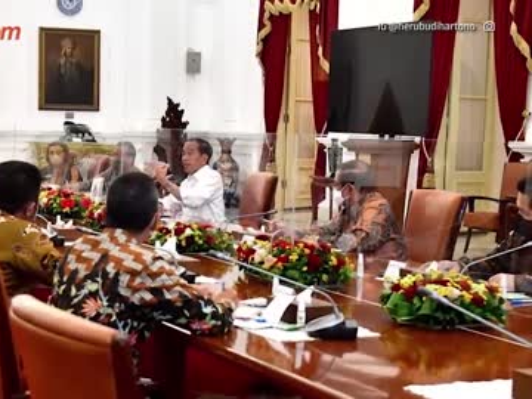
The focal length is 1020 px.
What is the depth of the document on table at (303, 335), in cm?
261.5
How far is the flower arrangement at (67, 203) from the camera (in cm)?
559.0
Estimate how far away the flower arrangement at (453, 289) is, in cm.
280.7
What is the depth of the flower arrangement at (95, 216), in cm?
526.6
